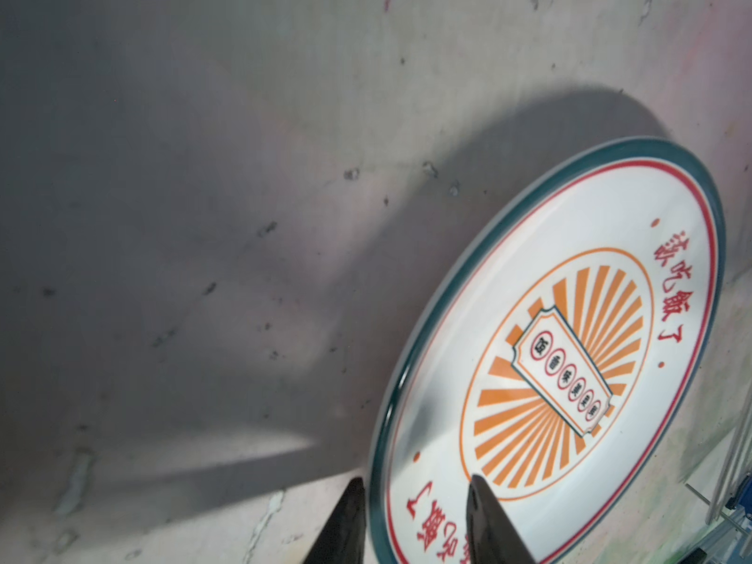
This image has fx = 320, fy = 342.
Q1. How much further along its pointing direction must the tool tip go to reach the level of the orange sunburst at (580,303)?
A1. roughly 0.048 metres

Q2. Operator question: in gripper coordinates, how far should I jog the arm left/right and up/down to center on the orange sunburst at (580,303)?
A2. right 0.066 metres, then up 0.034 metres

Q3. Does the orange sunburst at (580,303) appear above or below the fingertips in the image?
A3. above

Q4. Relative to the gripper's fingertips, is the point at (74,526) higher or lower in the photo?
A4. lower

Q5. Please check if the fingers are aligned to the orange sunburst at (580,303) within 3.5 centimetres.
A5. no

